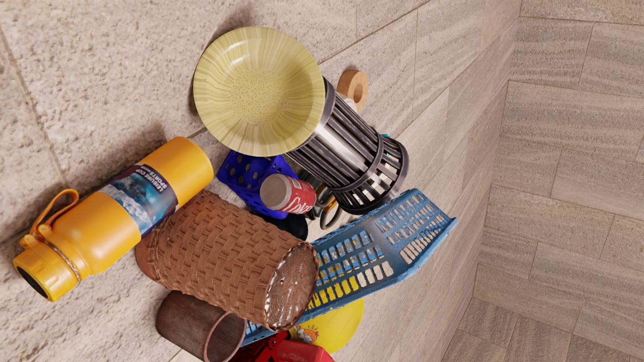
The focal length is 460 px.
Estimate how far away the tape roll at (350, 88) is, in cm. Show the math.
Opposite edges: (358, 70), (358, 113)
Real size across the line of sight ~ 9.3 cm
Size in the image = 113 - 70 = 43 px
Distance from the camera = focal length * real size / size in the image = 460 * 9.3 / 43 = 99.5 cm
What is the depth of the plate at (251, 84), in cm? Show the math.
Opposite edges: (193, 91), (324, 91)
Real size across the line of sight ~ 19.0 cm
Size in the image = 324 - 193 = 131 px
Distance from the camera = focal length * real size / size in the image = 460 * 19.0 / 131 = 66.7 cm
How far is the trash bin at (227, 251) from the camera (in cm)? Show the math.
Opposite edges: (153, 229), (306, 308)
Real size across the line of sight ~ 23.4 cm
Size in the image = sqrt((306 - 153)**2 + (308 - 229)**2) = 172 px
Distance from the camera = focal length * real size / size in the image = 460 * 23.4 / 172 = 62.6 cm
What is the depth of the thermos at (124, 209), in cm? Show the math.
Opposite edges: (26, 279), (193, 141)
Real size across the line of sight ~ 25.5 cm
Size in the image = sqrt((193 - 26)**2 + (279 - 141)**2) = 217 px
Distance from the camera = focal length * real size / size in the image = 460 * 25.5 / 217 = 54.1 cm
